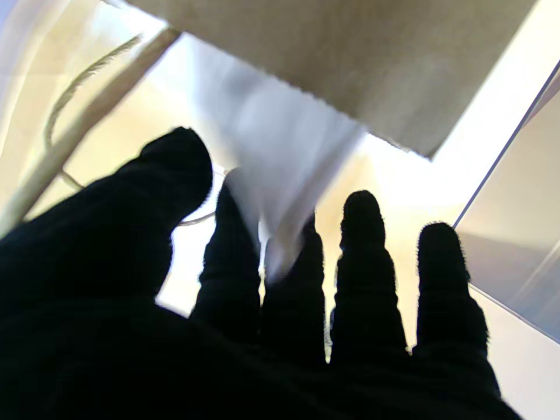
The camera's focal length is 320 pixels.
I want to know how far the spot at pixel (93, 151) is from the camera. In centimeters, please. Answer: It's 48.1 cm away.
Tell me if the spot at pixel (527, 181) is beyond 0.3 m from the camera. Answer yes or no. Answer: Yes
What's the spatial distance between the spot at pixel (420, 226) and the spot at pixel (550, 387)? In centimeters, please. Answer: Just about 28.4 cm.
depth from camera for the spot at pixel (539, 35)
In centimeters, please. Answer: Roughly 39.5 cm.
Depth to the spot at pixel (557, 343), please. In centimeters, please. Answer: The spot at pixel (557, 343) sits about 43.0 cm away.
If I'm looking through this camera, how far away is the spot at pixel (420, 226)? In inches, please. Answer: Its depth is about 18.4 in.
